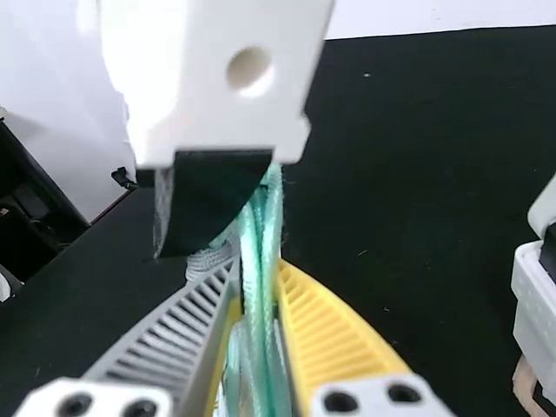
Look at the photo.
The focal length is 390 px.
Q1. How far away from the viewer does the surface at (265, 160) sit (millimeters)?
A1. 78 mm

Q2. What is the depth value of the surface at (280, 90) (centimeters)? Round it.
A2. 7 cm

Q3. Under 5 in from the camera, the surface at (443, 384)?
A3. no

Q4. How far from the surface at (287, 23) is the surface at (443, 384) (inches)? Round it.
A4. 10 in

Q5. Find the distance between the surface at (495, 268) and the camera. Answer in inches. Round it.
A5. 11 in

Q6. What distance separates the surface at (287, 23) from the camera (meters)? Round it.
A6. 0.06 m

